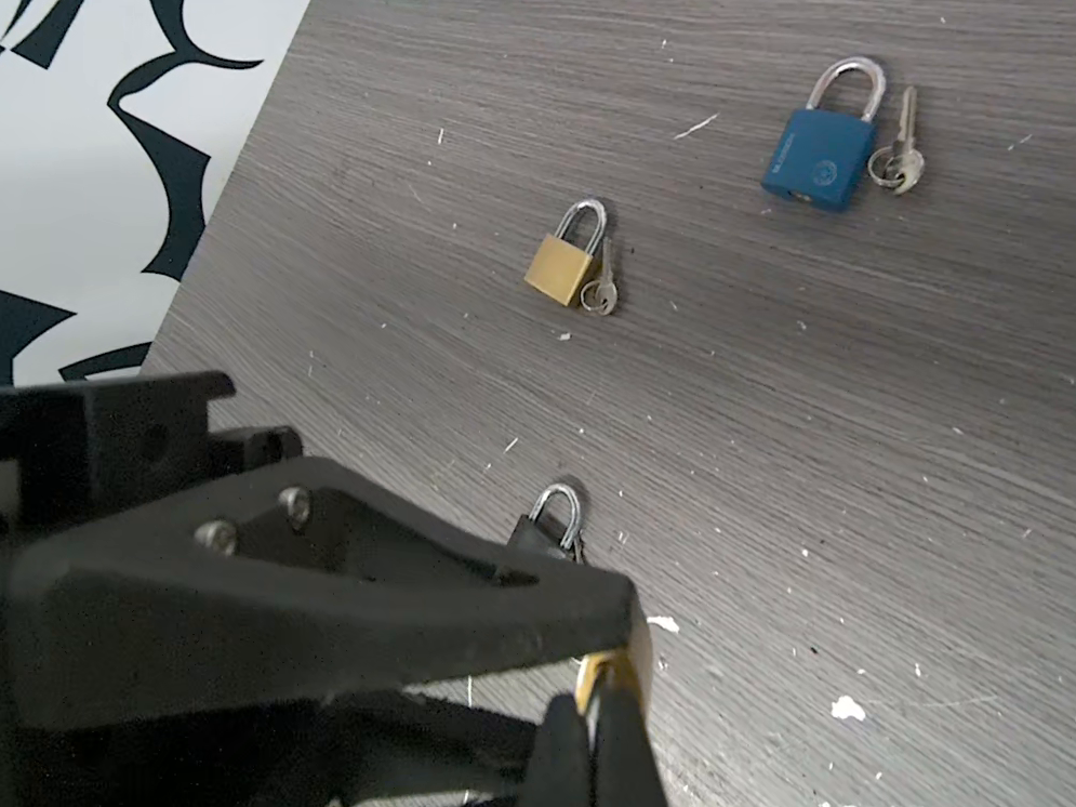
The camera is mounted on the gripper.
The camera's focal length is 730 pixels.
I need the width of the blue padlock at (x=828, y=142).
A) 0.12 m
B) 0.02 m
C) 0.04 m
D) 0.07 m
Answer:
C
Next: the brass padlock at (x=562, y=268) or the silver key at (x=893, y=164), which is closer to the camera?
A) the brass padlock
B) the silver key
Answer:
B
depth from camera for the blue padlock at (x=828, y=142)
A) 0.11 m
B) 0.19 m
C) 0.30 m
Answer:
C
